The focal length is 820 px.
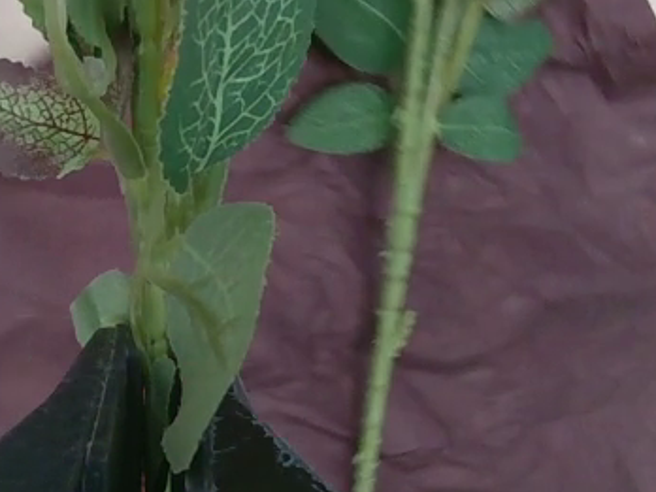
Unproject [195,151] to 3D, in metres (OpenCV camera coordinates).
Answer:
(-0.020, -0.014, 0.119)

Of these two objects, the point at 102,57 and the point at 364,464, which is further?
the point at 364,464

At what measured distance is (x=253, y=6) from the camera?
116 millimetres

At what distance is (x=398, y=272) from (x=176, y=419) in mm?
160

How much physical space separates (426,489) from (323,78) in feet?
0.455

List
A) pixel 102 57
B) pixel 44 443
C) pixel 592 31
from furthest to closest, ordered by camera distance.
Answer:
pixel 592 31 > pixel 102 57 > pixel 44 443

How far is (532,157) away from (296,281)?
8.4 centimetres

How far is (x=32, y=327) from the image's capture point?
0.211 meters

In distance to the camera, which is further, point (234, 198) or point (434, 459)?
point (434, 459)

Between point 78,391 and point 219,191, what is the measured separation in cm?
4.0

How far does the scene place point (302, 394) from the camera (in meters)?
0.250

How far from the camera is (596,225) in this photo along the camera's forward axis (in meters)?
0.275

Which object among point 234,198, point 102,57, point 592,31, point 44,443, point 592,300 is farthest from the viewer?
point 592,300

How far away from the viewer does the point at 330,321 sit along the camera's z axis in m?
0.248

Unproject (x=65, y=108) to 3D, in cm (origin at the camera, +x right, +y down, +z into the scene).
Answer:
(-4.3, -2.3, 12.8)

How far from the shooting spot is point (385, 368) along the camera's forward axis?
0.846 ft

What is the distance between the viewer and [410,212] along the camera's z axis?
249 millimetres

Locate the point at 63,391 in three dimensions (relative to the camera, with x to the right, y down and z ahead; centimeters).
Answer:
(-3.4, 1.9, 10.2)

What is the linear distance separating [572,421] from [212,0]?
223 millimetres

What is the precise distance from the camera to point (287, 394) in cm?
24.8

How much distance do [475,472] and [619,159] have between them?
111 millimetres

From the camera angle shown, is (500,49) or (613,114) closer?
(500,49)

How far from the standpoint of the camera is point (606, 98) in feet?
0.872
